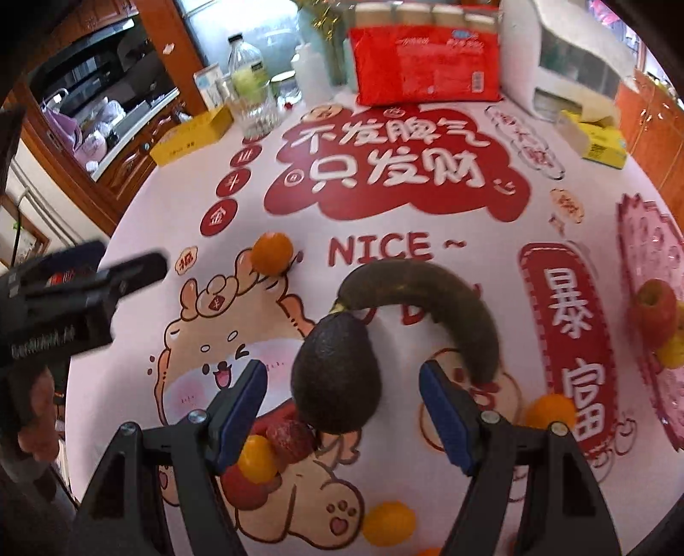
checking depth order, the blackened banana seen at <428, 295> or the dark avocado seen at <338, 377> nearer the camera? the dark avocado
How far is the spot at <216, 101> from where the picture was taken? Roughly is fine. 43 centimeters
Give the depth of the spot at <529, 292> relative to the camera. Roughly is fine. 18 centimeters
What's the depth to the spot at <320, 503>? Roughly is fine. 14 centimeters
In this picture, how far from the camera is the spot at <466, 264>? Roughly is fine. 21 centimeters
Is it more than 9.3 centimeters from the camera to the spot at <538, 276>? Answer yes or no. yes
